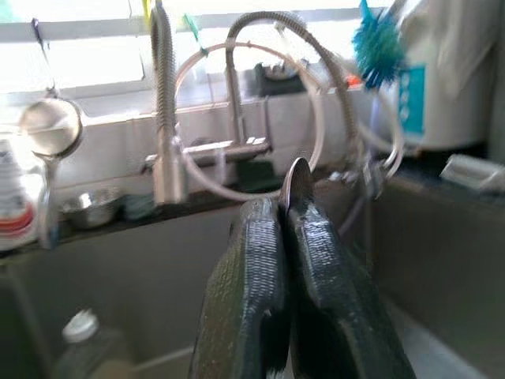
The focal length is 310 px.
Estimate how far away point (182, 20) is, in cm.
43.8
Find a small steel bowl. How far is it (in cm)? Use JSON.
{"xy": [91, 209], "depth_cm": 40.2}
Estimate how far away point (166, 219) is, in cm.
42.6
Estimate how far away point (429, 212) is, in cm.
40.8
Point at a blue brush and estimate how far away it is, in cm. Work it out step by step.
Pixel: (379, 50)
Endpoints: (354, 48), (399, 34)
Span in the image = sqrt((399 - 354)^2 + (48 - 34)^2) = 47 px
Real span: about 5.5 cm
Distance from the camera = focal length * real span / span in the image = 310 * 5.5 / 47 = 36.3 cm
